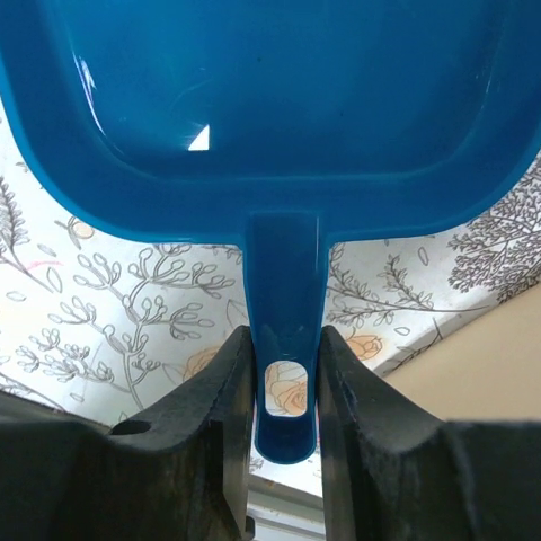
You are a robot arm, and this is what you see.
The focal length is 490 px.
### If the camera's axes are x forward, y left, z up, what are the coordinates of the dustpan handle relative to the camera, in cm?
(12.1, 0.1, 0.6)

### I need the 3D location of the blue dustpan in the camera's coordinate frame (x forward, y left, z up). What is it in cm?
(12.7, 1.7, 4.0)

